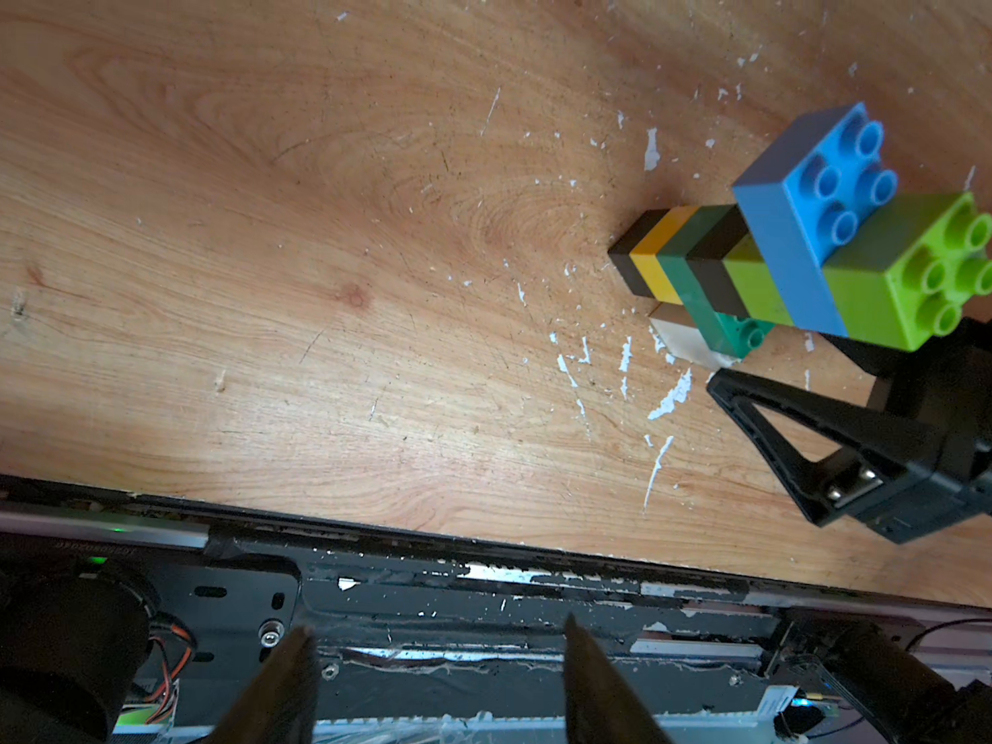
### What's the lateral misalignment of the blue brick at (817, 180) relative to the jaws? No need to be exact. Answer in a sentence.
The lateral shift required before the jaws line up with the blue brick at (817, 180) is 117 millimeters right.

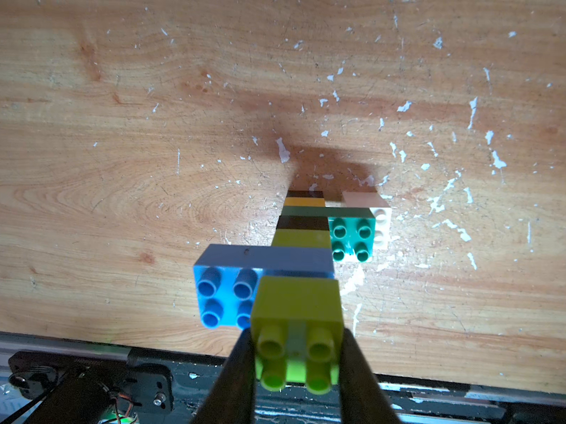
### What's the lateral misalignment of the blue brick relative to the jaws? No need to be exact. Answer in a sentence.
The lateral shift required before the jaws line up with the blue brick is 25 millimeters left.

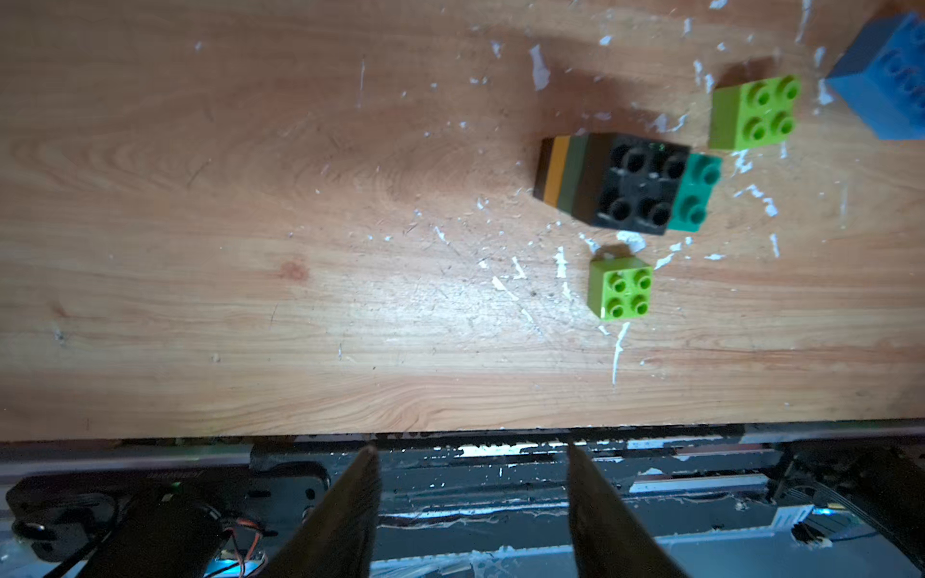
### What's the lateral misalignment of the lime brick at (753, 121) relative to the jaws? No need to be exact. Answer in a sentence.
The lateral shift required before the jaws line up with the lime brick at (753, 121) is 154 millimeters right.

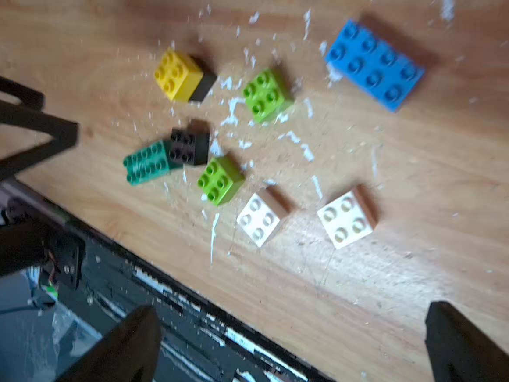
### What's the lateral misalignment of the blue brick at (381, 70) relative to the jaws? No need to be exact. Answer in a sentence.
The lateral shift required before the jaws line up with the blue brick at (381, 70) is 59 millimeters right.

